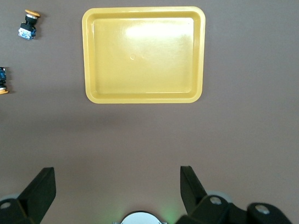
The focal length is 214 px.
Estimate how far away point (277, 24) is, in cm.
58.4
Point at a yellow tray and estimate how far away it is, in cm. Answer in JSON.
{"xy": [143, 54], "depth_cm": 61.5}
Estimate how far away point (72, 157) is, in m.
0.687
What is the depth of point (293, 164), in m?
0.661
